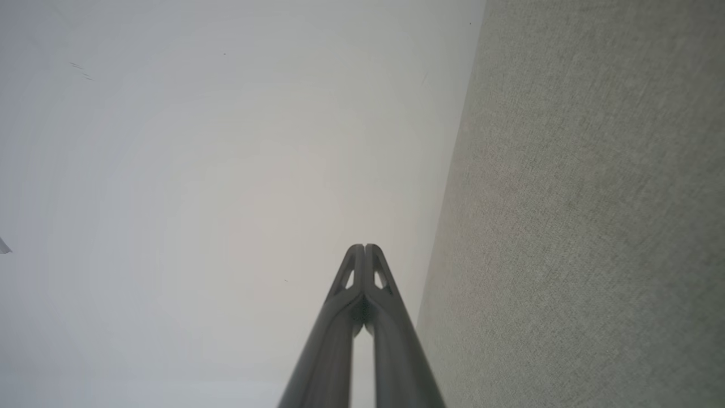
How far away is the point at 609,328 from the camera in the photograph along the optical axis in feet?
0.457

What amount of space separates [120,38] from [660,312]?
626mm

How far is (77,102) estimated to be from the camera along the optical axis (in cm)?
41.8

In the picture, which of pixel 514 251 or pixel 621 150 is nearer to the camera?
pixel 621 150

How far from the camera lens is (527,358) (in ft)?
0.679

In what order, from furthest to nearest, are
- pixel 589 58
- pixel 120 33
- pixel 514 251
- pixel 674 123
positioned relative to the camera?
pixel 120 33
pixel 514 251
pixel 589 58
pixel 674 123

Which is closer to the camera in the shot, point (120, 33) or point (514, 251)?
point (514, 251)

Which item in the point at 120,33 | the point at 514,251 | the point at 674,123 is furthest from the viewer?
the point at 120,33

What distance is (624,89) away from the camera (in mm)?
130

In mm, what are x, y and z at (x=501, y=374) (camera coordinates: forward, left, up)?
(242, -123, -151)

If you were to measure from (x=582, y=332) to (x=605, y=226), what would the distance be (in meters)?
0.064

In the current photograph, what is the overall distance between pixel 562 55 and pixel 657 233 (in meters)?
0.121

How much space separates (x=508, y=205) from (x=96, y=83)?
0.587m

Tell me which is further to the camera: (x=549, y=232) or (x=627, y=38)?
(x=549, y=232)

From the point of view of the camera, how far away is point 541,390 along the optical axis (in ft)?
0.625

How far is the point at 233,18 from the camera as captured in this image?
0.406m

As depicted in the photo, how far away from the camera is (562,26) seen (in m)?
0.173

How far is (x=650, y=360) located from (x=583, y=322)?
0.037m

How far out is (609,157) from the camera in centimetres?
13.9

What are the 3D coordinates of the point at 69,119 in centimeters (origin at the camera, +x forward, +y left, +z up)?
(42.6, 46.5, 13.3)

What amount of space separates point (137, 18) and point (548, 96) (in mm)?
531

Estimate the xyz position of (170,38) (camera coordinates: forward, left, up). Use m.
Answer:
(0.402, 0.282, 0.244)

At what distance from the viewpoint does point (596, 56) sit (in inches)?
5.75
